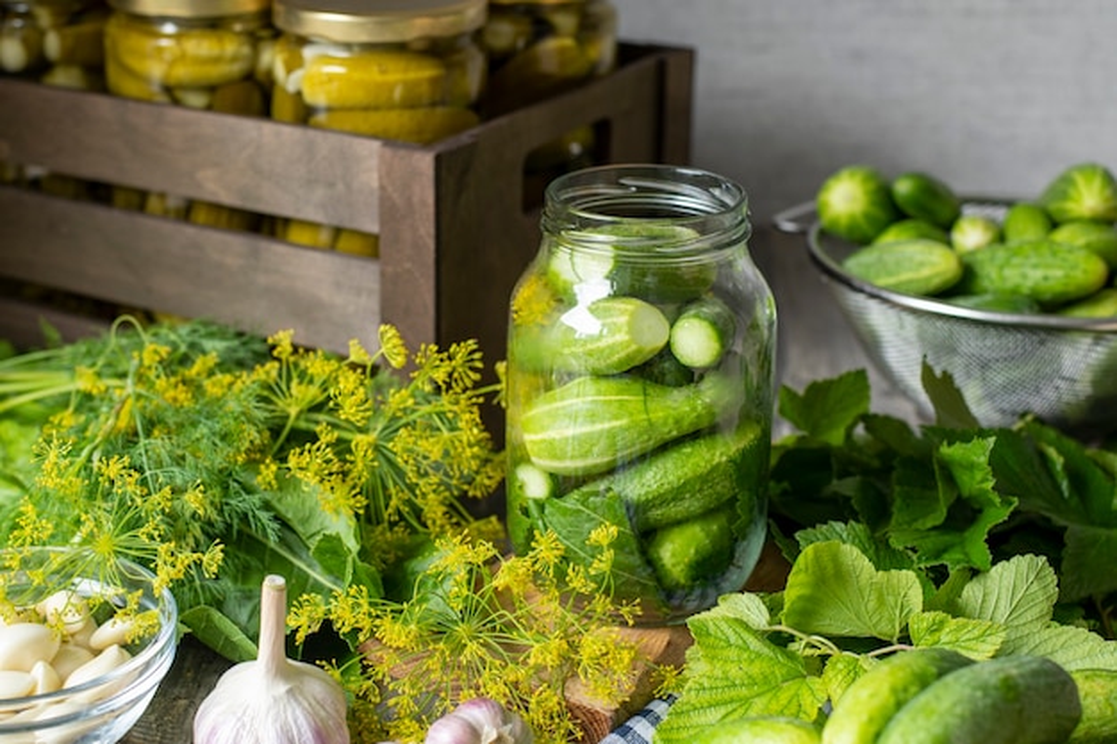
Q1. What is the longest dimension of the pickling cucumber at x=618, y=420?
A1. ~3.4 in

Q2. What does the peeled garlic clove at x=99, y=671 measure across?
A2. ~0.6 in

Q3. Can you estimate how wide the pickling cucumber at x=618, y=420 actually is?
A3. ~1.2 in

